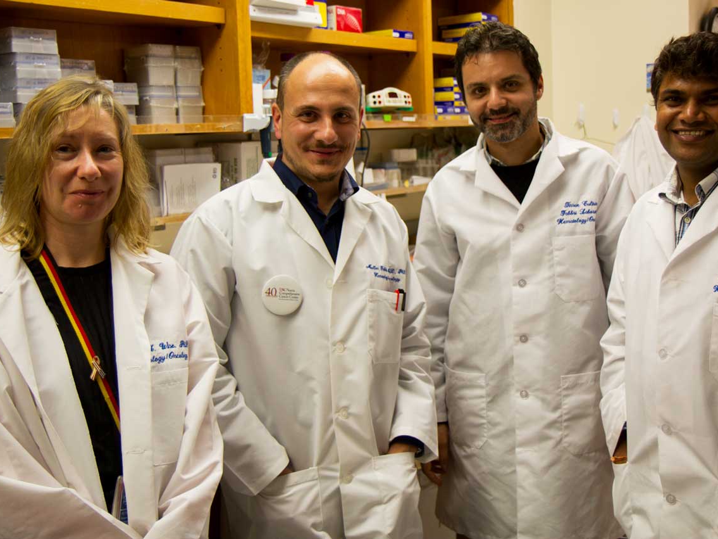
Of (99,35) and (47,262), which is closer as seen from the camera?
(47,262)

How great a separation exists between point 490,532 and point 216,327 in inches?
35.2

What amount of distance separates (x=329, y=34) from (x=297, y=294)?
1.53 metres

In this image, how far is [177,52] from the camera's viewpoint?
100 inches

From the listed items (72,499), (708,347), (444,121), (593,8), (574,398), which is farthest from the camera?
(593,8)

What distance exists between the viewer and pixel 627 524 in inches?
66.6

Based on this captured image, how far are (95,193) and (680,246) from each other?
109 centimetres

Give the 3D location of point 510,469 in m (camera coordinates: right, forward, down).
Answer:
(0.37, 1.95, 0.49)

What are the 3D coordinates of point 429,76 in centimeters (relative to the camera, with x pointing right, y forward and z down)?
(30, 333, -80)

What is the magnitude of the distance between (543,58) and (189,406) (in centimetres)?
345

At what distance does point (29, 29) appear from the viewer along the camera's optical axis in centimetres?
210

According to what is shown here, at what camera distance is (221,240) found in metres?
1.67

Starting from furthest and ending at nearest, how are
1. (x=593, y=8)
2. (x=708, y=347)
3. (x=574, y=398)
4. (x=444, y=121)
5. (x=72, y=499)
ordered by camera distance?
(x=593, y=8), (x=444, y=121), (x=574, y=398), (x=708, y=347), (x=72, y=499)

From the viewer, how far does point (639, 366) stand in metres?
1.63

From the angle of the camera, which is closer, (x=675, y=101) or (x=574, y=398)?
(x=675, y=101)

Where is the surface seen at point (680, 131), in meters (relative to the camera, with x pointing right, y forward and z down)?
(0.63, 1.53, -0.27)

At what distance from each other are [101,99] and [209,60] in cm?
126

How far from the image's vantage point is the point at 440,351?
2.09 m

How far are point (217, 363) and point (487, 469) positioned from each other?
0.84 metres

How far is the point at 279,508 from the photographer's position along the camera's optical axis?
1621 millimetres

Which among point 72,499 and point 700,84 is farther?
point 700,84

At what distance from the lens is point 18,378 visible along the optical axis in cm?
127

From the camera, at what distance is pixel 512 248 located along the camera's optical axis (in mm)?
1944
